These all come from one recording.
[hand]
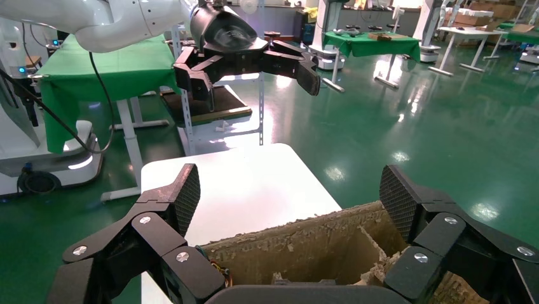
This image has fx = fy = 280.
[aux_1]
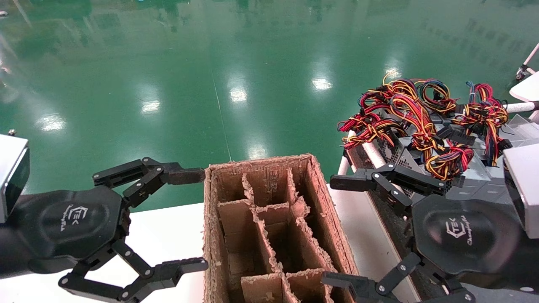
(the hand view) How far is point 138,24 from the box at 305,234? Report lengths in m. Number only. 0.48
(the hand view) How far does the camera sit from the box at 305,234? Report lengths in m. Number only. 0.45
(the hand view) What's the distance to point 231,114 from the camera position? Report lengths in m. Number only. 1.92
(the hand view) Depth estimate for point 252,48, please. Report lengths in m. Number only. 0.31
